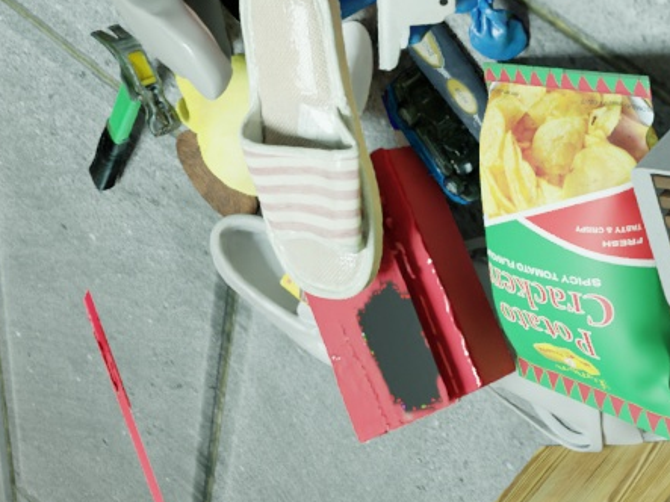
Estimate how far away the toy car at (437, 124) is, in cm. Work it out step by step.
Edges: (389, 78), (479, 195)
Physical size ~ 11.9 cm
Size in pixels = sqrt((479 - 389)**2 + (195 - 78)**2) = 148 px
Focal length ~ 1390 px
Depth = focal length * physical size / size in pixels = 1390 * 11.9 / 148 = 111.8 cm
